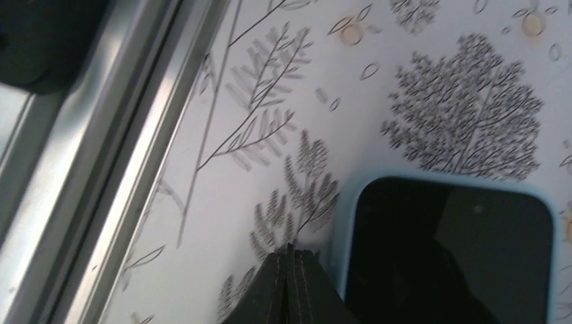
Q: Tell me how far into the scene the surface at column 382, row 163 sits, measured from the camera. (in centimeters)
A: ~10.2 centimeters
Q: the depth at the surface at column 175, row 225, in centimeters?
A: ~9.4 centimeters
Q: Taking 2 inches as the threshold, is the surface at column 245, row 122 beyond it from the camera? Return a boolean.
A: True
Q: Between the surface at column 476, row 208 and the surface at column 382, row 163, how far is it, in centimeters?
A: ~3.8 centimeters
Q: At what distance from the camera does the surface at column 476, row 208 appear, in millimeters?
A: ~103 millimeters
